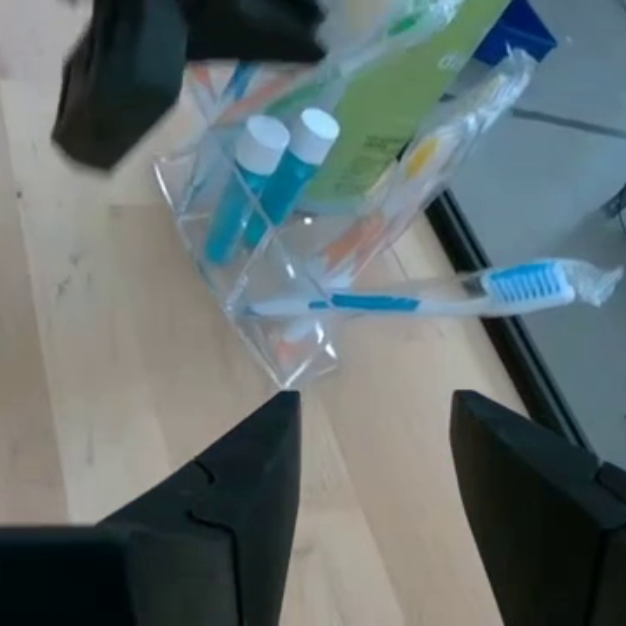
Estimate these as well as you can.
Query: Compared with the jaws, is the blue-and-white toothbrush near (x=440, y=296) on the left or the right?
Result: Right.
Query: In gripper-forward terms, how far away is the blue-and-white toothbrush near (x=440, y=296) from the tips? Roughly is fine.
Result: 12 centimeters.
